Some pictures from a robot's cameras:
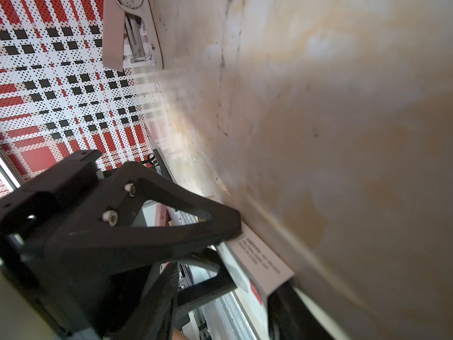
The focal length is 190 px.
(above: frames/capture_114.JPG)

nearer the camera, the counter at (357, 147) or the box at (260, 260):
the counter
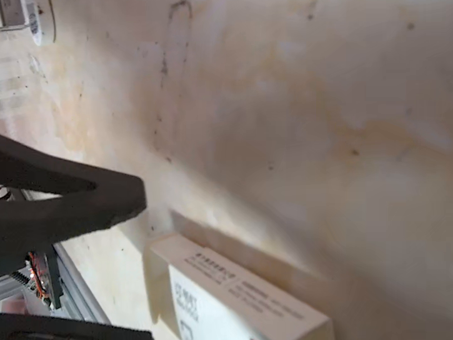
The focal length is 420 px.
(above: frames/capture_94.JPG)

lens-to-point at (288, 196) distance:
10 cm
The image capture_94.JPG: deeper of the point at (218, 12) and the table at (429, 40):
the point at (218, 12)
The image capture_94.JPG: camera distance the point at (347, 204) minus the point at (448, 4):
3 cm
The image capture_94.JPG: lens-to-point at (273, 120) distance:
10 cm
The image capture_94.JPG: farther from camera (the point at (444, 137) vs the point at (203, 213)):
the point at (203, 213)
